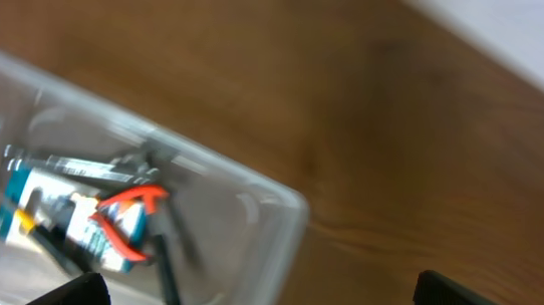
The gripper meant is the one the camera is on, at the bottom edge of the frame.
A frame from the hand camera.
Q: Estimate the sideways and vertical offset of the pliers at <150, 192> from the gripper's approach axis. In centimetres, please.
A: Left by 11.2 centimetres; down by 8.3 centimetres.
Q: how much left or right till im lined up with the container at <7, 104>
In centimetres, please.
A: Left by 27.2 centimetres.
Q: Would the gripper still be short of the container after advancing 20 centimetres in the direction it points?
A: Yep.
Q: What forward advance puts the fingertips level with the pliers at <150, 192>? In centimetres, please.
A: 23.2 centimetres.
